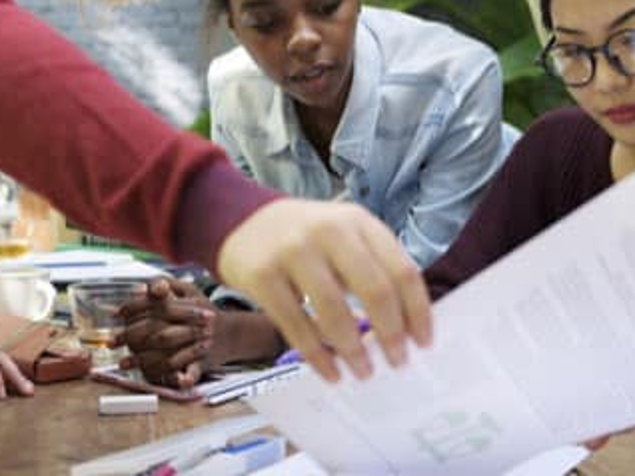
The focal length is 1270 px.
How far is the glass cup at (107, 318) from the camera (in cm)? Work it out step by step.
Edges: (69, 289), (144, 289)
Actual span ≈ 9.0 cm
Span in the image = 144 - 69 = 75 px
Distance = focal length * actual span / span in the image = 1270 * 9.0 / 75 = 152.4 cm
